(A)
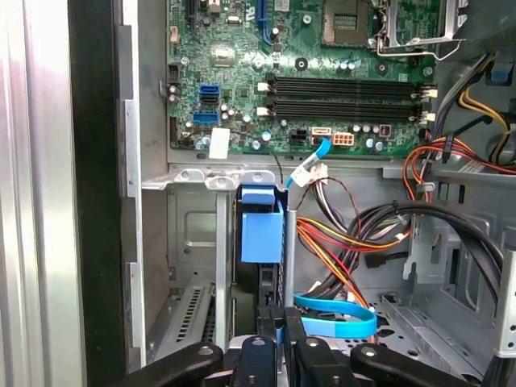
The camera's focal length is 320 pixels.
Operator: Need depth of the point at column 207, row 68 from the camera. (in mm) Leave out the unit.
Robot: 294
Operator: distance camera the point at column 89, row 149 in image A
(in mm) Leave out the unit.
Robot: 142
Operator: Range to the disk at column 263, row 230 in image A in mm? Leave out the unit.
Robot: 167
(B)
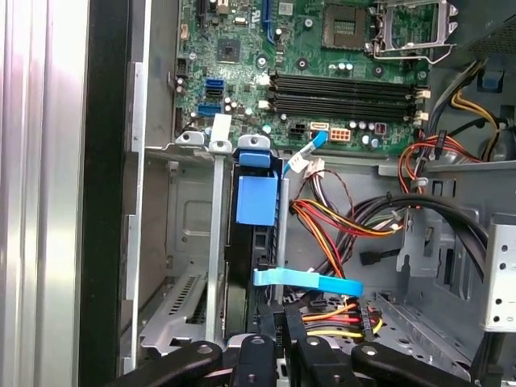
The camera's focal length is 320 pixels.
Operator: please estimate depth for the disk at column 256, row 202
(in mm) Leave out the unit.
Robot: 176
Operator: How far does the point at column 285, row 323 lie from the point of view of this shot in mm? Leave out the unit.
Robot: 137
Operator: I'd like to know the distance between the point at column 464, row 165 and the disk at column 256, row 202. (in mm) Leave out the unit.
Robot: 179
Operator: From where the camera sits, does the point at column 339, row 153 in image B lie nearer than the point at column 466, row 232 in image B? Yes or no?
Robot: No
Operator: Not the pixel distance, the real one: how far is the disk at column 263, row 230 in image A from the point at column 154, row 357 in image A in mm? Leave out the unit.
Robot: 116
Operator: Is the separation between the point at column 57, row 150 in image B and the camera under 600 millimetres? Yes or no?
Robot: Yes
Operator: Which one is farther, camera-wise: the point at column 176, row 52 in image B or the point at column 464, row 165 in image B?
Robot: point at column 176, row 52 in image B
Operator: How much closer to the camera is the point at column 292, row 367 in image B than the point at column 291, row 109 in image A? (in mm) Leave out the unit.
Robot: 183
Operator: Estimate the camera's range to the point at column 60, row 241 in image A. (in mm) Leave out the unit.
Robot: 325
